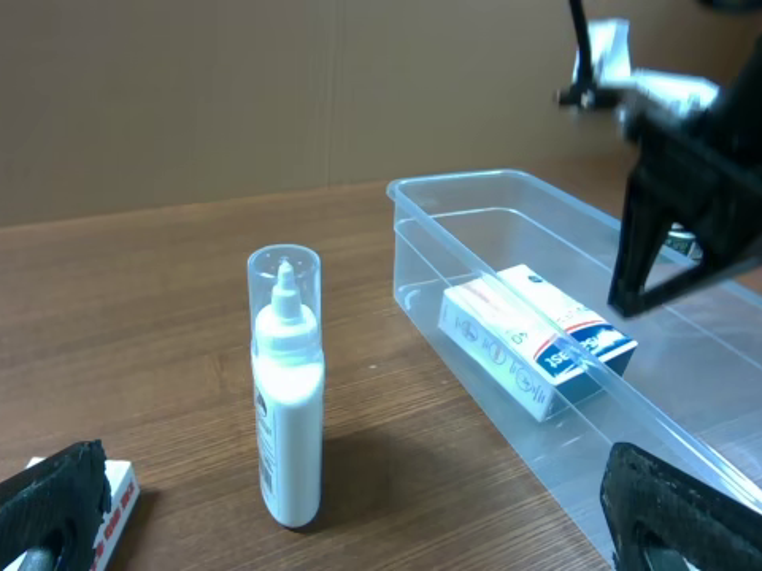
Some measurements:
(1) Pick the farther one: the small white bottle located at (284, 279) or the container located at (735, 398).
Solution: That's the container.
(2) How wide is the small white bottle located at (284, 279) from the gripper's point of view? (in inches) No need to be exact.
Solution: I'd put it at 1 in.
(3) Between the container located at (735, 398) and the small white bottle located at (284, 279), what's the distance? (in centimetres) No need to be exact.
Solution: It's about 30 cm.
